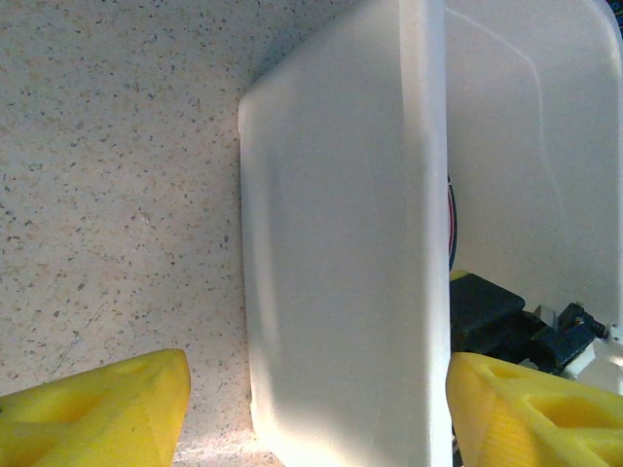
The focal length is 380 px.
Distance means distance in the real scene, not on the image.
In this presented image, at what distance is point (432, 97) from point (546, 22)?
0.563ft

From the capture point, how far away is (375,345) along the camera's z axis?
155mm

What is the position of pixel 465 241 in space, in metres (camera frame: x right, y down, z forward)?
(0.141, 0.008, 0.346)

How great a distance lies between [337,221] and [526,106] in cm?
21.5

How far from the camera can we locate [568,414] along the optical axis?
0.069m

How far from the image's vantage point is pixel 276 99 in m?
0.225

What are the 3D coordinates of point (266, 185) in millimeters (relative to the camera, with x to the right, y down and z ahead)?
(-28, -30, 237)

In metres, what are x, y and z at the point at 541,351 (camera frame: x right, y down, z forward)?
(0.121, 0.063, 0.198)

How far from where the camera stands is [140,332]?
23.8cm

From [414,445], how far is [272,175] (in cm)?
15.7

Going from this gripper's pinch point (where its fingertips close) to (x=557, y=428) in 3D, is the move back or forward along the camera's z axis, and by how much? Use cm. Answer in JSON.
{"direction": "back", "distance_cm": 3.5}

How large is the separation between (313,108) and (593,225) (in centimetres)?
22.4

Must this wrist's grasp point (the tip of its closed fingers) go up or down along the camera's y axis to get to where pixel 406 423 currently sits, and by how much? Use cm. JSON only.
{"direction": "down", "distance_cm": 3.6}

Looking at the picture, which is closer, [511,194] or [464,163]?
[511,194]

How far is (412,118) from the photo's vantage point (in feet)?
0.419

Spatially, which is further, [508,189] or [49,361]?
[508,189]

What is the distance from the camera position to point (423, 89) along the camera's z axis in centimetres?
12.5

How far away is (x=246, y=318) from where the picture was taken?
0.273m

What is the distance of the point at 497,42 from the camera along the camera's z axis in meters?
0.251

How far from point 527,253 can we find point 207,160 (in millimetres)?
260

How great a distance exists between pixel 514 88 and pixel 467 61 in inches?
1.87

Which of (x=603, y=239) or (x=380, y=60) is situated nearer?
(x=380, y=60)

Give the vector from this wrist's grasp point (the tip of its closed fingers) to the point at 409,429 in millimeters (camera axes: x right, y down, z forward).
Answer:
(35, 38, 45)

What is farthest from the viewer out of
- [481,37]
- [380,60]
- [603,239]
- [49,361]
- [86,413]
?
[603,239]

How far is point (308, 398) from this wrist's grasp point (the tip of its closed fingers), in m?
0.130

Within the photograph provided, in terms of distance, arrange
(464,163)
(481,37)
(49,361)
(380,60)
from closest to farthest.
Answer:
(380,60), (49,361), (481,37), (464,163)

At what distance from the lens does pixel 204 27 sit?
261mm
